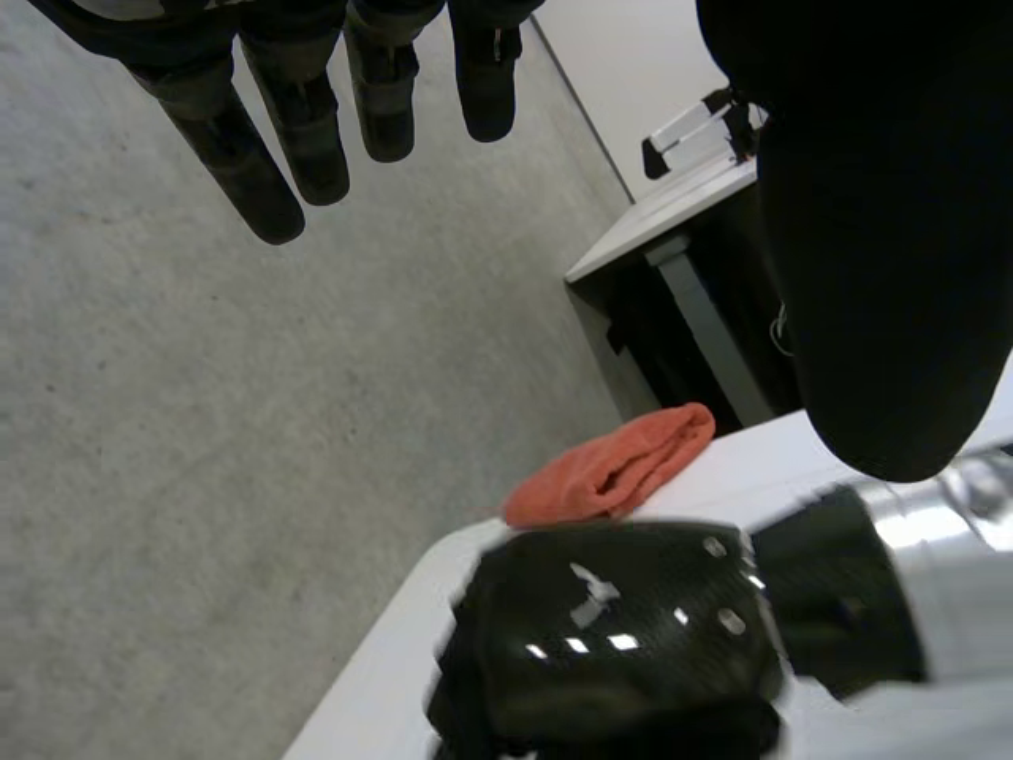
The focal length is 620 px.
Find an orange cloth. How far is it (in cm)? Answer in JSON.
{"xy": [603, 478], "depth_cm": 67.0}
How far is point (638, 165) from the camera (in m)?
2.444
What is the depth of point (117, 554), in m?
0.602
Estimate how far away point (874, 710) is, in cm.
34.6
